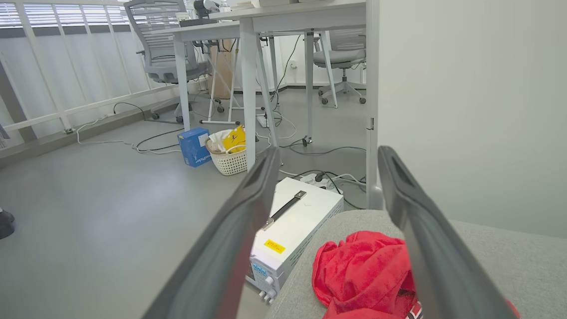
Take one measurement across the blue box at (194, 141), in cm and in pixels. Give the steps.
Actual size ≈ 21.8 cm
Endpoints: (191, 129), (202, 164)
Size in the image = √((202 - 191)² + (164 - 129)²) = 37 px
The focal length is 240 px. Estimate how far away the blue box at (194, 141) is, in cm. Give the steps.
Distance = focal length × actual size / size in the image = 240 × 21.8 / 37 = 141.4 cm
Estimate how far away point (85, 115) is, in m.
2.14
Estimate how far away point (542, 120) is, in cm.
47.5
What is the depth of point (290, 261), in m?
0.63
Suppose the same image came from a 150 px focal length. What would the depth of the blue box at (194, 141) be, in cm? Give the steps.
Distance = focal length × actual size / size in the image = 150 × 21.8 / 37 = 88.4 cm
